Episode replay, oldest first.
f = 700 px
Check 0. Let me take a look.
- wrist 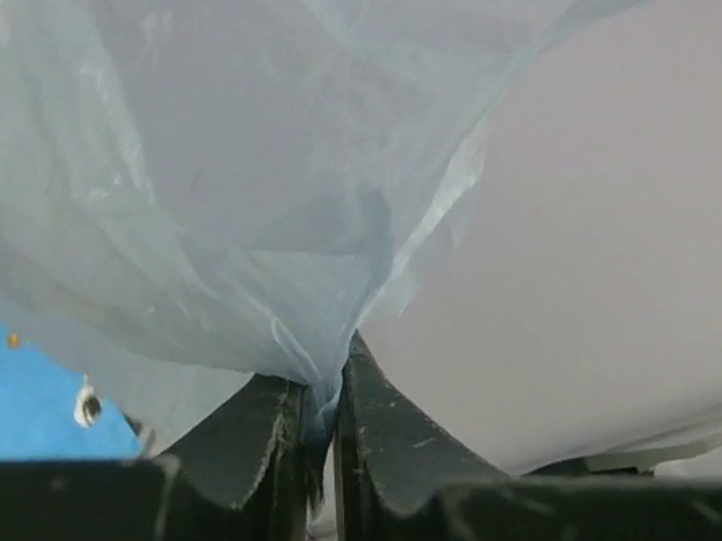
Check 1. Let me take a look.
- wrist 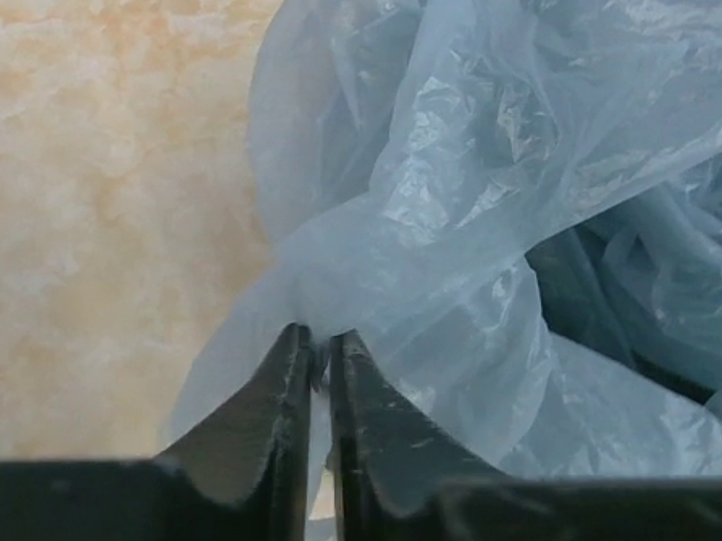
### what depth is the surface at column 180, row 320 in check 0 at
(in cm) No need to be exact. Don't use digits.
Fifteen centimetres

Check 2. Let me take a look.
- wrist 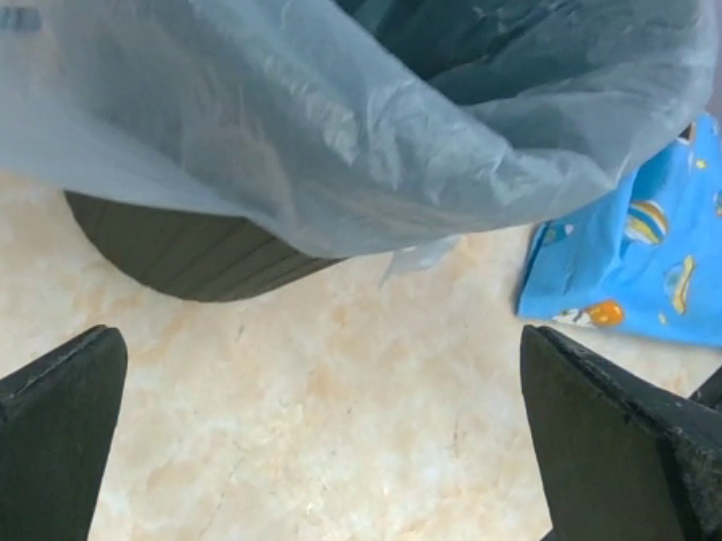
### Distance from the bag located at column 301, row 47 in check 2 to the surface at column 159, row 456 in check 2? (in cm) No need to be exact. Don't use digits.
Twenty-nine centimetres

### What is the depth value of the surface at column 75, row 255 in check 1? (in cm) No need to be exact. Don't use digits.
Forty-four centimetres

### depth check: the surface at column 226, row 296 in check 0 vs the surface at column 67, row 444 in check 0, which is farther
The surface at column 67, row 444 in check 0

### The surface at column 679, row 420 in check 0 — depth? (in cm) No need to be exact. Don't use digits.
Seventy-seven centimetres

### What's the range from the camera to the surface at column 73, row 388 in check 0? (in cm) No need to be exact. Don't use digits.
Fifty-nine centimetres

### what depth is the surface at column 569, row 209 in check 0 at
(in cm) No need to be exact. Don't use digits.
Sixty-two centimetres

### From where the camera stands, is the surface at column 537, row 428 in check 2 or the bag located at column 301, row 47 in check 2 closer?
The surface at column 537, row 428 in check 2

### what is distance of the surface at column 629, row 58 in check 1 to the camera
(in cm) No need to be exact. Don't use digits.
Nineteen centimetres

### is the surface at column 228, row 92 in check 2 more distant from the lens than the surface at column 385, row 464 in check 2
No

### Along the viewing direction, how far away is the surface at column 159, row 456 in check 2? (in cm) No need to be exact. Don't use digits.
Thirty-nine centimetres

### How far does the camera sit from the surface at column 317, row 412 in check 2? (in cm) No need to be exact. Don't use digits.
Forty-five centimetres

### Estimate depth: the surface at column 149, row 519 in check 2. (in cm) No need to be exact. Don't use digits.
Thirty-eight centimetres

